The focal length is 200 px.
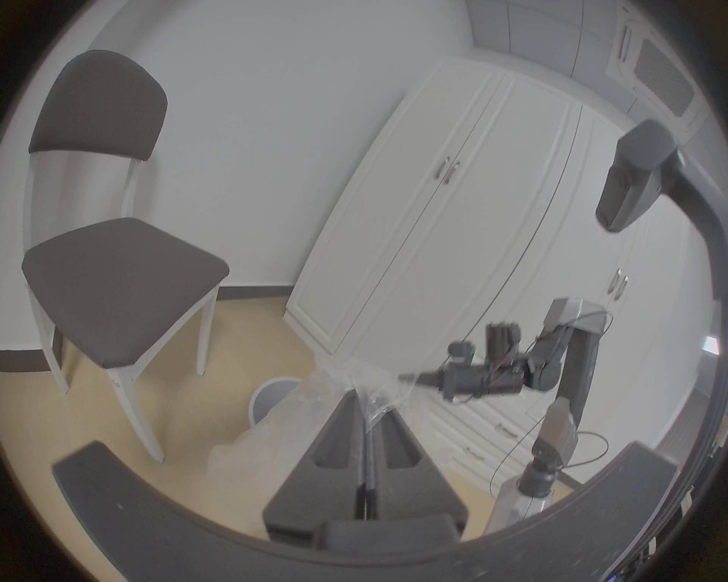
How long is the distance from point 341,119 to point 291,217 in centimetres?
57.7

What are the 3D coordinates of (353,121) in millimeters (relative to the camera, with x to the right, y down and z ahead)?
(-54, -908, 838)

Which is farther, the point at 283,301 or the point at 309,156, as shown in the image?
the point at 283,301

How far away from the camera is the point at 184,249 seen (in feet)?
1.169

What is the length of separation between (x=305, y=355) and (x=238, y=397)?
0.416 meters

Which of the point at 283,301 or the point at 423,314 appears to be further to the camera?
the point at 283,301

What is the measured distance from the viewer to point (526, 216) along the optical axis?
0.541m

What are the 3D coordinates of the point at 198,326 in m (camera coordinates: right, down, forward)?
(-0.712, 0.152, 0.685)

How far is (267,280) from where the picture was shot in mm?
1112

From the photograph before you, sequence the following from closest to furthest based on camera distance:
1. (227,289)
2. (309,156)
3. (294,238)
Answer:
1. (309,156)
2. (227,289)
3. (294,238)

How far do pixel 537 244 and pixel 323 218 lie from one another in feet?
3.616

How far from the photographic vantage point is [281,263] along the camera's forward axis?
1127 millimetres

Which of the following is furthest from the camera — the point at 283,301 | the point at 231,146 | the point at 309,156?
the point at 283,301

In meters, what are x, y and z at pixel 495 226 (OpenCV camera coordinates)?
(0.469, -0.233, 0.598)

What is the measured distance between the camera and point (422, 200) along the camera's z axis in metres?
0.717

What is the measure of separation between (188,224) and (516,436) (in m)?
1.541

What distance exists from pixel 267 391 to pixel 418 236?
2.362 ft

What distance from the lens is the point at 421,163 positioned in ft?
2.325

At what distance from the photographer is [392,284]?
0.783m

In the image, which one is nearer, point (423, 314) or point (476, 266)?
point (476, 266)

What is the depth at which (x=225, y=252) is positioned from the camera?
0.793 meters

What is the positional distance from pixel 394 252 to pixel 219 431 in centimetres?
87.0

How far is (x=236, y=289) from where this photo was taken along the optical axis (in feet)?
3.143
